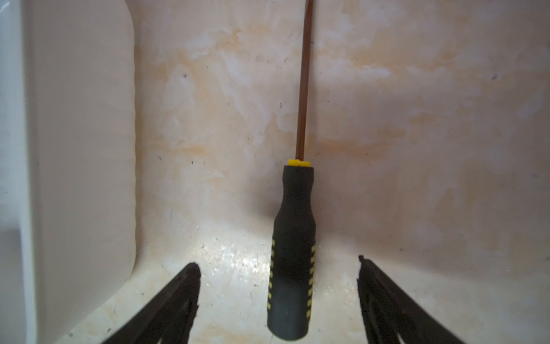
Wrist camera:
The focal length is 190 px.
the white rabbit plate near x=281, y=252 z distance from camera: can't see any white rabbit plate
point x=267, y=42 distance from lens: 11.9 cm
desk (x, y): x=416, y=148
